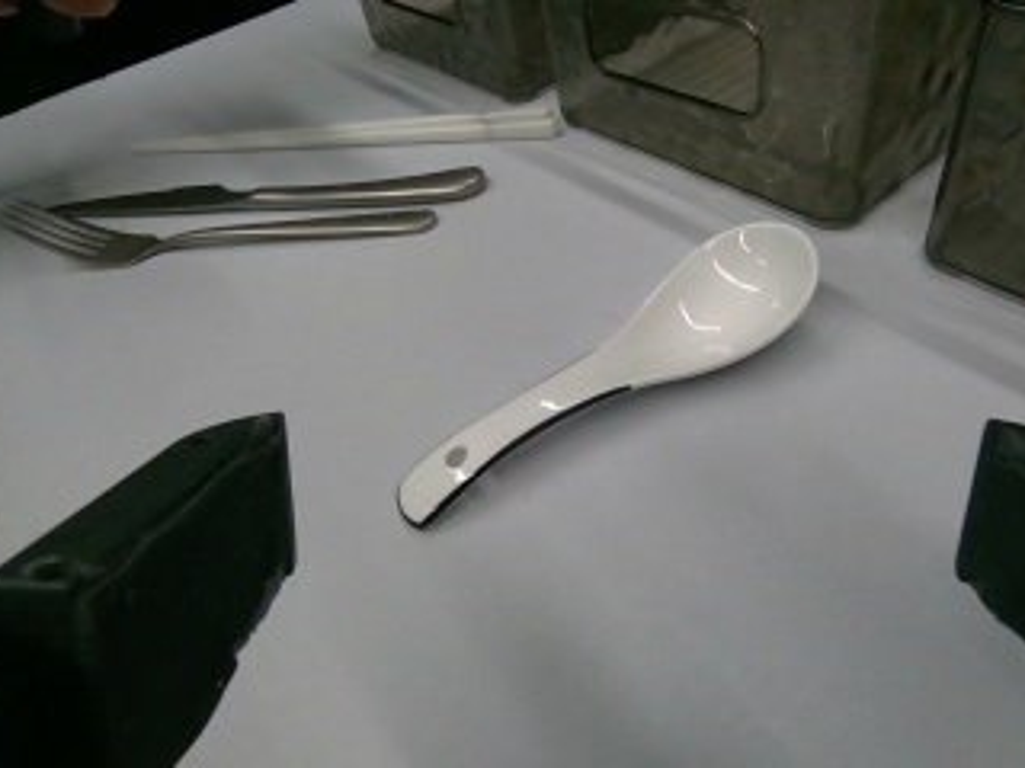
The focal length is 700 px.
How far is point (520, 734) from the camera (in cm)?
14.2
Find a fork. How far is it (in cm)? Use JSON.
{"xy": [104, 248], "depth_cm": 30.8}
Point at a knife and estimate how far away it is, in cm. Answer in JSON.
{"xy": [446, 184], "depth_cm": 29.0}
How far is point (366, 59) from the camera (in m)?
0.419
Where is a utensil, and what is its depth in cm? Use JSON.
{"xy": [510, 123], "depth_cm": 32.4}
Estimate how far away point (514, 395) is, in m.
0.207
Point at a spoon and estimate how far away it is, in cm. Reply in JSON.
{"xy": [725, 302], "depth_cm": 20.4}
